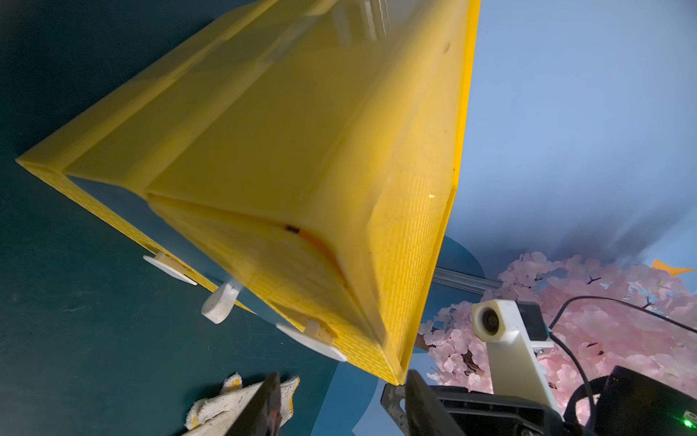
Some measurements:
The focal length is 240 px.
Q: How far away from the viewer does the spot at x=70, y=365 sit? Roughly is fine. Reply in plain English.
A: Depth: 18 cm.
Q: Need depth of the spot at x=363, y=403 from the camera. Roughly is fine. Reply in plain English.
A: Estimated at 62 cm.
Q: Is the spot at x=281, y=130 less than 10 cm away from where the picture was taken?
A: yes
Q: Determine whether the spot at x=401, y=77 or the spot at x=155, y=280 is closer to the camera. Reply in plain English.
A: The nearer one is the spot at x=401, y=77.
